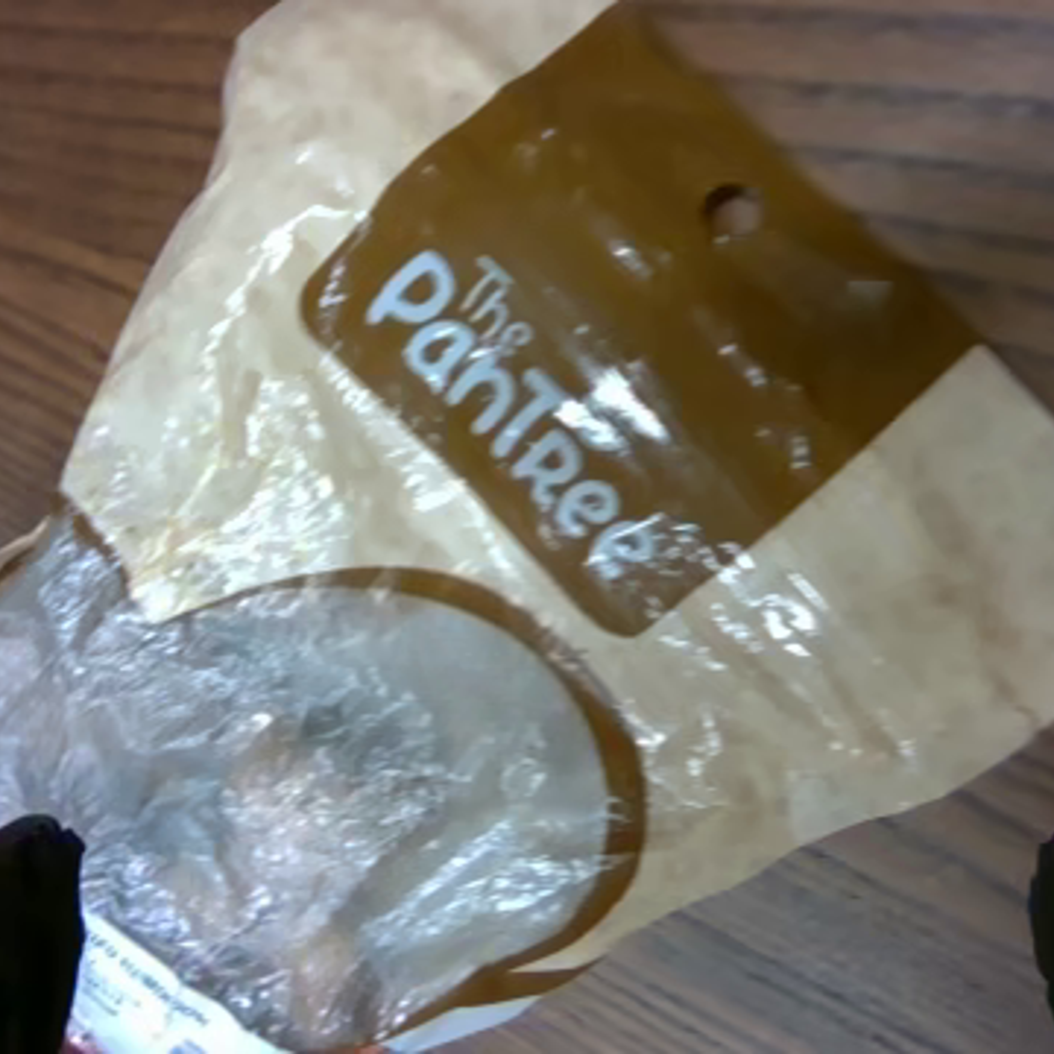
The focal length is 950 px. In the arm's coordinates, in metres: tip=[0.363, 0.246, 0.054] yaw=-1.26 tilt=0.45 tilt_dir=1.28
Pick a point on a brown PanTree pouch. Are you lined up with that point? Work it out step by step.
Brown PanTree pouch: pixel (584, 557)
Going straight down, the gripper lands at: (705, 701)
Gap right in the picture ≈ -0.016 m
Gap up in the picture ≈ 0.022 m
Picture right, in the arm's axes = (cos(yaw), sin(yaw)) = (cos(-1.26), sin(-1.26)) = (0.306, -0.952)
Picture up, in the arm's axes = (-sin(yaw), cos(yaw)) = (0.952, 0.306)
Move = gap right * picture right + gap up * picture up = -0.016 * (0.306, -0.952) + 0.022 * (0.952, 0.306) = (0.016, 0.022) m
Target = tip + move = (0.363, 0.246) + (0.016, 0.022) = (0.379, 0.268) m
Distance to move = sqrt(0.016^2 + 0.022^2) = 0.027 m
Lined up (within 0.02 m)? 0.027 >= 0.02, so no
